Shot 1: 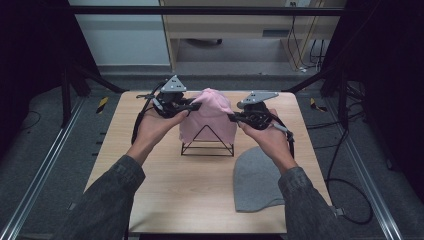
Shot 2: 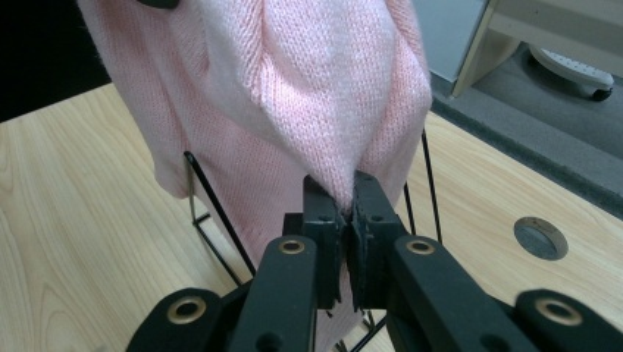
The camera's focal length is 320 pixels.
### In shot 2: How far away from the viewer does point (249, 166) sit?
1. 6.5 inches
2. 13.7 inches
1. 6.5 inches

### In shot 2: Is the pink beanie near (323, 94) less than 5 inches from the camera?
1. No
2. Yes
2. Yes

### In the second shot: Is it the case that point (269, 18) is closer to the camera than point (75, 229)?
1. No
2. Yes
2. Yes

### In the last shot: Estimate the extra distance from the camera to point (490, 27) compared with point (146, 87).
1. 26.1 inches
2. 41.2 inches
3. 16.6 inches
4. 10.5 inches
2. 41.2 inches

